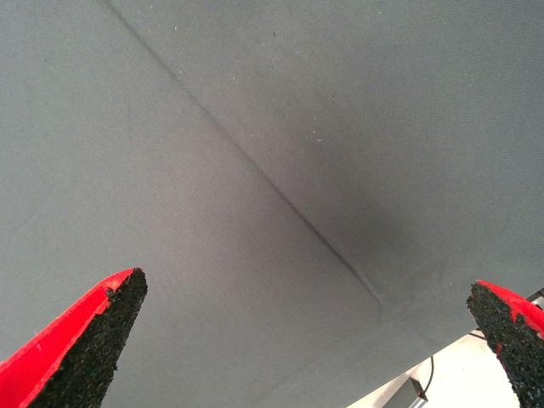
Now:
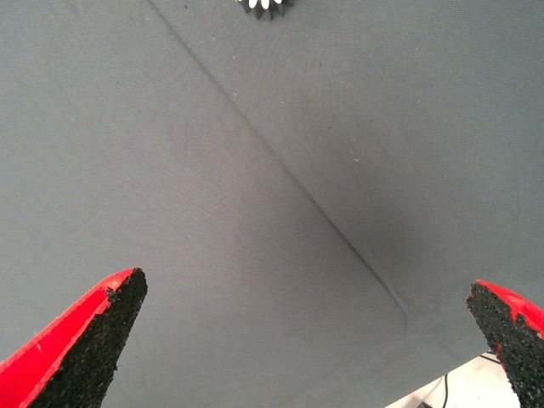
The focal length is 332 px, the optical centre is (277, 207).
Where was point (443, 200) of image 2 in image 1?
[414, 180]
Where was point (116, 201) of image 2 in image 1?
[59, 196]
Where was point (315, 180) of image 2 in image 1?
[276, 164]
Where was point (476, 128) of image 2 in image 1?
[447, 100]
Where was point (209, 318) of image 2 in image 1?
[172, 317]
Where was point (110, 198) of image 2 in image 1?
[52, 193]
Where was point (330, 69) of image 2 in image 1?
[284, 38]
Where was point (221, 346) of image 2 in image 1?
[187, 345]
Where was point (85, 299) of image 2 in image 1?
on the gripper
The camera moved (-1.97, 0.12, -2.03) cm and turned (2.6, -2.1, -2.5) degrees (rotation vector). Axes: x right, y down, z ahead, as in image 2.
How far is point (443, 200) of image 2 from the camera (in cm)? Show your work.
In image 1: (414, 180)
Lens distortion: small
Without the rotation = (414, 180) rotated by (-2.6, 2.1, 2.5) degrees = (429, 201)
Disparity in x = 429 - 443 = -14 px
Pixels from centre = 429 - 277 = 152 px
Depth = (focal length * move right - pixels from centre * move ahead) / disparity = (332 * (-1.97) - 152 * (-2.03)) / (-14) = (-654.04 - (-308.56)) / (-14) = -345.48 / (-14) = 24.7 cm
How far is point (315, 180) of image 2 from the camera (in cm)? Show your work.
In image 1: (276, 164)
Lens distortion: small
Without the rotation = (276, 164) rotated by (-2.6, 2.1, 2.5) degrees = (290, 179)
Disparity in x = 290 - 315 = -25 px
Pixels from centre = 290 - 277 = 13 px
Depth = (focal length * move right - pixels from centre * move ahead) / disparity = (332 * (-1.97) - 13 * (-2.03)) / (-25) = (-654.04 - (-26.39)) / (-25) = -627.65 / (-25) = 25.1 cm
